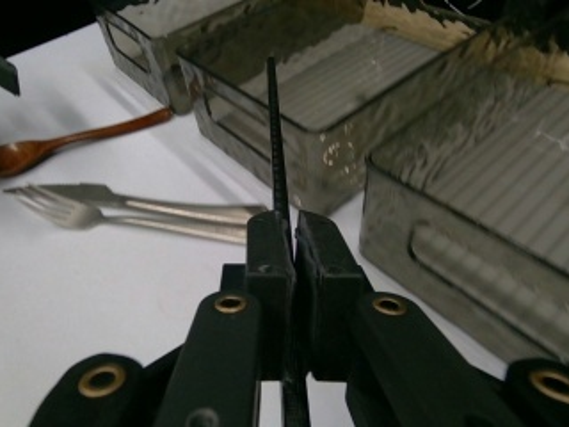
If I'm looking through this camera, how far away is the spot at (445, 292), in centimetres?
19.9 centimetres
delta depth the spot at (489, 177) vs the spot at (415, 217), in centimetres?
9.2 centimetres
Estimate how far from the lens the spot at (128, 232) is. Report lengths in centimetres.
27.0 centimetres
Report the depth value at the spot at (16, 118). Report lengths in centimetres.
38.2 centimetres
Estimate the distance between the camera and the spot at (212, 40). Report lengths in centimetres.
31.2 centimetres
